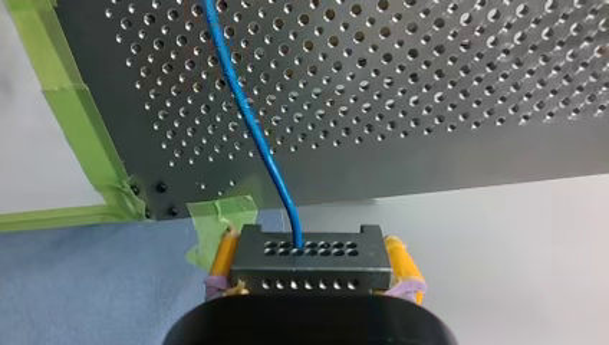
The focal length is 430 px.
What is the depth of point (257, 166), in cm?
41.6
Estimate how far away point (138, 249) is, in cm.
58.3
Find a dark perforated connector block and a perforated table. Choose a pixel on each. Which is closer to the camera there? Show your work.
Dark perforated connector block: pixel (312, 270), depth ~ 10.9 cm
Perforated table: pixel (431, 86), depth ~ 35.9 cm
Compare the depths: 10.9 < 35.9
Closer to the camera: dark perforated connector block
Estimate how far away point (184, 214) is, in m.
0.457
